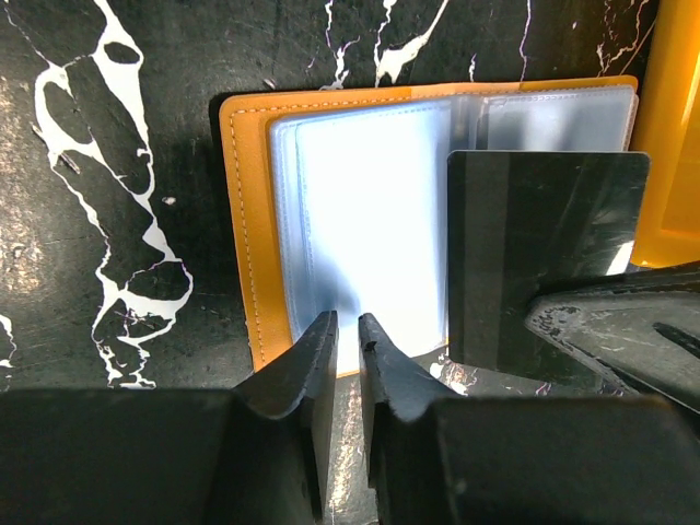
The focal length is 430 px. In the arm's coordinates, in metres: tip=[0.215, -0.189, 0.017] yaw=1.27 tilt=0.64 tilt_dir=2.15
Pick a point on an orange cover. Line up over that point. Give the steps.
Orange cover: at (246, 115)
Going straight down, the gripper lands at: (342, 317)
Offset right in the image ~ -0.028 m
Offset up in the image ~ 0.069 m
Image right, in the arm's axes = (cos(yaw), sin(yaw)) = (cos(1.27), sin(1.27)) = (0.296, 0.955)
Image up, in the arm's axes = (-sin(yaw), cos(yaw)) = (-0.955, 0.296)
Move = offset right * image right + offset up * image up = -0.028 * (0.296, 0.955) + 0.069 * (-0.955, 0.296) = (-0.074, -0.006) m
New position = tip + move = (0.215, -0.189) + (-0.074, -0.006) = (0.141, -0.195) m
Length of the move = sqrt((-0.074)**2 + (-0.006)**2) = 0.074 m
Lined up to begin with (within 0.02 m)? 0.074 >= 0.02, so no
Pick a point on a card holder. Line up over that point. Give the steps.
Card holder: at (361, 174)
Going straight down, the gripper lands at: (342, 317)
Offset right in the image ~ 0.006 m
Offset up in the image ~ 0.051 m
Image right, in the arm's axes = (cos(yaw), sin(yaw)) = (cos(1.27), sin(1.27)) = (0.296, 0.955)
Image up, in the arm's axes = (-sin(yaw), cos(yaw)) = (-0.955, 0.296)
Move = offset right * image right + offset up * image up = 0.006 * (0.296, 0.955) + 0.051 * (-0.955, 0.296) = (-0.047, 0.021) m
New position = tip + move = (0.215, -0.189) + (-0.047, 0.021) = (0.168, -0.168) m
Length of the move = sqrt((-0.047)**2 + 0.021**2) = 0.051 m
Lined up to begin with (within 0.02 m)? 0.051 >= 0.02, so no
